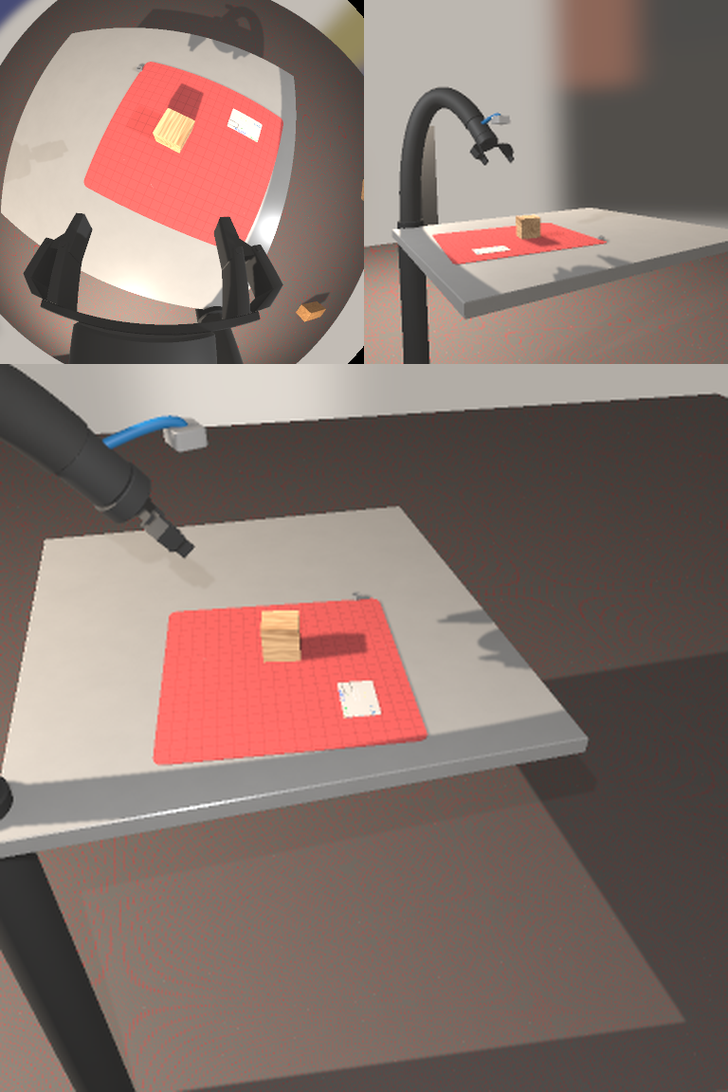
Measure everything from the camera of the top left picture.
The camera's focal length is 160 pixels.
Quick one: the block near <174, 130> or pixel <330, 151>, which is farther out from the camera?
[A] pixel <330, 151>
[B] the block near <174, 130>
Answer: A
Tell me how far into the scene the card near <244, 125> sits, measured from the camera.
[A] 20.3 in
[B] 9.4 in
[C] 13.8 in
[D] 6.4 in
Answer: C
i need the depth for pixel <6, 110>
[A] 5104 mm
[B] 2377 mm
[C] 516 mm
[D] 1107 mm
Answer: D
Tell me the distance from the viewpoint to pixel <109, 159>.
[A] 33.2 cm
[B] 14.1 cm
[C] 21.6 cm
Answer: A
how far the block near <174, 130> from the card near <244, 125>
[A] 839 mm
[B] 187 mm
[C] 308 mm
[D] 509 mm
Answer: B
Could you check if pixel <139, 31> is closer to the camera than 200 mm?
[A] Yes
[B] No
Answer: B
